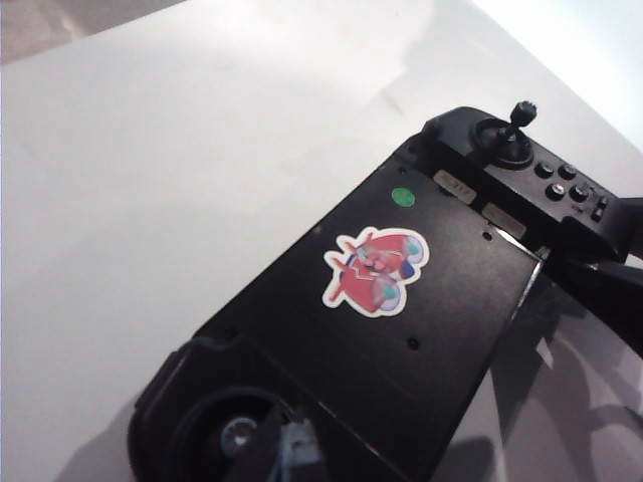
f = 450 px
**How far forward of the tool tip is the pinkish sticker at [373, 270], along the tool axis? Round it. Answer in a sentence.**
The approach depth from the fingertips to the pinkish sticker at [373, 270] is about 8 cm.

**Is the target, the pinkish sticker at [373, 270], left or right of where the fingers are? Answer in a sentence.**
Measured against the claw, the pinkish sticker at [373, 270] lies right.

